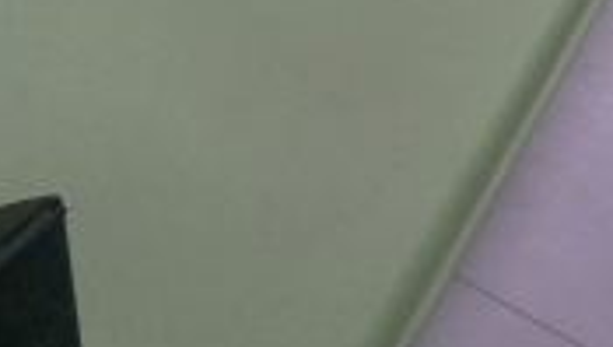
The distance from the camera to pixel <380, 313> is 15 cm.
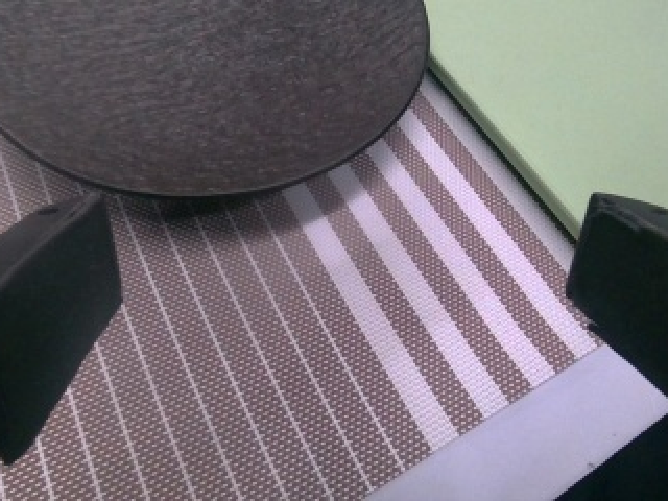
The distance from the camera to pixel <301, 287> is 18 cm.
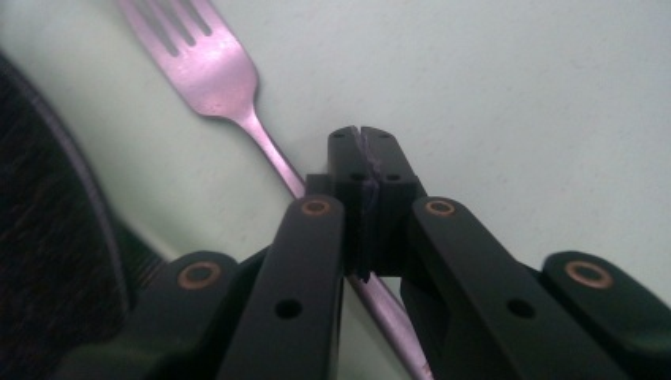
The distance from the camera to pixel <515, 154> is 12 cm.
